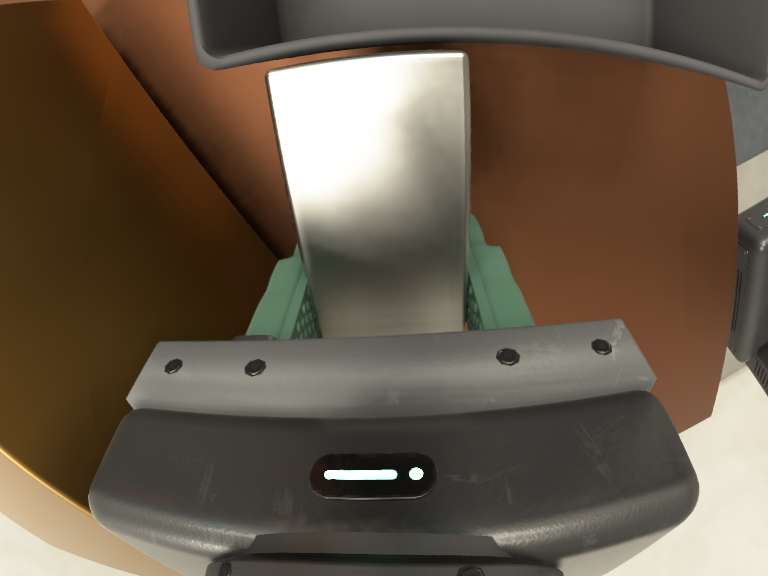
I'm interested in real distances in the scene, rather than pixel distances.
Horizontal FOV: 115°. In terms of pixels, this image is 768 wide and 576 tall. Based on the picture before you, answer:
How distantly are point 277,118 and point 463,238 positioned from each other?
2.35 inches

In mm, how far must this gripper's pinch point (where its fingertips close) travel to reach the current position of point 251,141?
97

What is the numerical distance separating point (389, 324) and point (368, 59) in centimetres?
8.0

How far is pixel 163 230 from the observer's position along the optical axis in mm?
136

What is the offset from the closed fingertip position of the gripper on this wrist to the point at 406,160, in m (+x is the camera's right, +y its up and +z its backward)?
(0.003, 0.011, 0.069)

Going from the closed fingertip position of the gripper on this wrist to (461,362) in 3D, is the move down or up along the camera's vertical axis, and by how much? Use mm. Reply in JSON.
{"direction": "down", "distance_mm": 36}

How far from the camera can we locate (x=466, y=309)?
0.404 feet

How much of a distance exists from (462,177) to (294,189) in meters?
0.044

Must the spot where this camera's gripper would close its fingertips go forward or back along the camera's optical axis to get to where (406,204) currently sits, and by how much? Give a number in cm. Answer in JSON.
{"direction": "back", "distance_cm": 6.2}

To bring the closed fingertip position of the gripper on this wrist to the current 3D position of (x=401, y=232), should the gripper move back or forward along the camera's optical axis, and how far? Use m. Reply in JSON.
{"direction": "back", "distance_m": 0.057}

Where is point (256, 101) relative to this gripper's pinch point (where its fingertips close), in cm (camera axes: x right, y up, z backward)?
(-6.9, 7.5, -1.3)

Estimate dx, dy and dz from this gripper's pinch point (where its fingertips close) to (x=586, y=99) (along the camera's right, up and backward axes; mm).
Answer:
(106, 79, -6)

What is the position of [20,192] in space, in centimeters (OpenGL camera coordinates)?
(-11.3, 3.0, -7.8)

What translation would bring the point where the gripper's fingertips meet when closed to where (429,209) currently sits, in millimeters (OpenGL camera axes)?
(9, 0, 62)

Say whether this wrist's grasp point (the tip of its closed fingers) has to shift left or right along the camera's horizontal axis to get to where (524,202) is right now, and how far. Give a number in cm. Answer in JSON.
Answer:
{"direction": "right", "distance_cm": 7.8}

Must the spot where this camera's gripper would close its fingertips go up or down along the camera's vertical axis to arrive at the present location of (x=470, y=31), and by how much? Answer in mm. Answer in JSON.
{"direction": "up", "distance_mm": 46}

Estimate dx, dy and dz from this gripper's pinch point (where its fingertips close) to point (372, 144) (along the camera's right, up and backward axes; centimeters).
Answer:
(-0.6, 1.4, 7.2)

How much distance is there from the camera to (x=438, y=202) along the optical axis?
0.327ft

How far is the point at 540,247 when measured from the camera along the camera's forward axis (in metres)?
0.223

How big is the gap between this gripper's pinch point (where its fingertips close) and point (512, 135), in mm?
90
